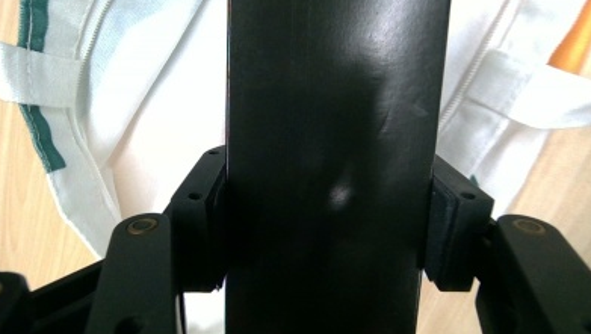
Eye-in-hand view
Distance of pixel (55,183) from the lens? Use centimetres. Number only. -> 15.1
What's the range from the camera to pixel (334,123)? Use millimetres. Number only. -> 80
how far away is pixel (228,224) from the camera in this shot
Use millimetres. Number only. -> 85
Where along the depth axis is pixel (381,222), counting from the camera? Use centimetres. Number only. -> 8.4
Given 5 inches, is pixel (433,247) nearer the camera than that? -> yes
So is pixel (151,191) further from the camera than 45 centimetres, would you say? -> no
